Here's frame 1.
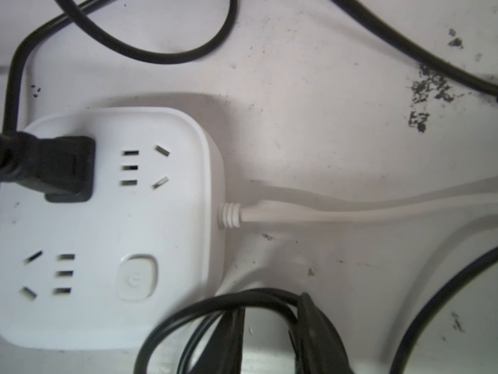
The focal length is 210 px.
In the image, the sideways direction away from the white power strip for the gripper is right.
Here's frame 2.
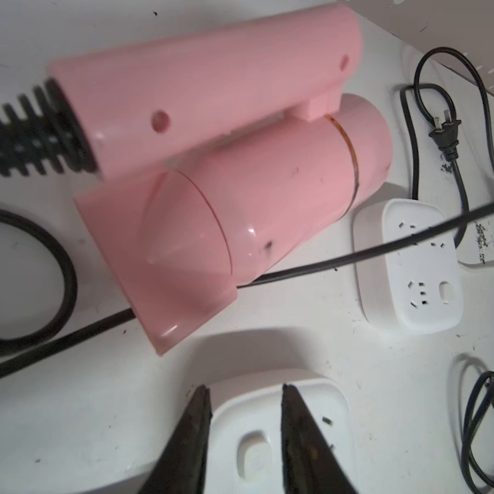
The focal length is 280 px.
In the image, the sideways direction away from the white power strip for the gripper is left.
